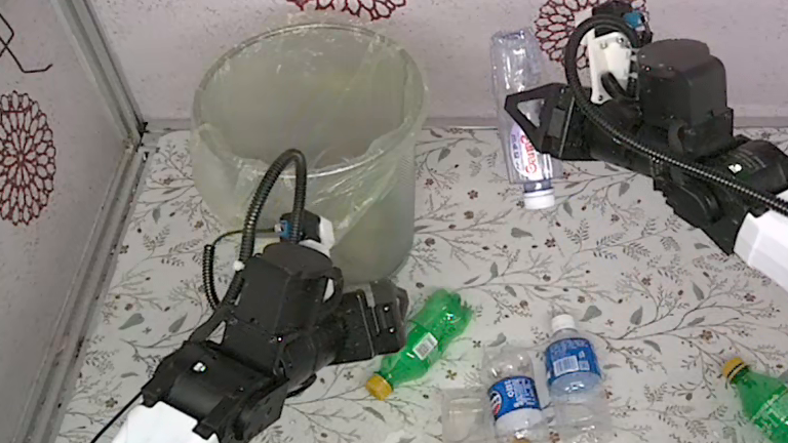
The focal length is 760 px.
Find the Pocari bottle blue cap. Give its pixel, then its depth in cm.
(512, 390), 88.0 cm
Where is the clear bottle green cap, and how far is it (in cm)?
(470, 408), 88.2 cm
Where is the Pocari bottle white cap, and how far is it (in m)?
(575, 408), 0.934 m
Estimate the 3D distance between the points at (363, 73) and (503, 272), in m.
0.33
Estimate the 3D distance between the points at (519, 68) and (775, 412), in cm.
48.7
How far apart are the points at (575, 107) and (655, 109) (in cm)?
8.9
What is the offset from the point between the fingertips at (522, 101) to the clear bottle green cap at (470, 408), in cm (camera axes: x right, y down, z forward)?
-5.2, 34.3, 10.3
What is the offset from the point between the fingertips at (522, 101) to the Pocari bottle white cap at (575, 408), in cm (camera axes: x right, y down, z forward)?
7.6, 35.7, 15.5
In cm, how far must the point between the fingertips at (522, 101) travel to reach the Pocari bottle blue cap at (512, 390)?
33.6
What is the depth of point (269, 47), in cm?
94.6
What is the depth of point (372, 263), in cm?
102.7
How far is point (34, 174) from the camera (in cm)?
100.9
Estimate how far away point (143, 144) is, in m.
1.25
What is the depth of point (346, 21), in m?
0.95
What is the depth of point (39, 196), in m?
1.02
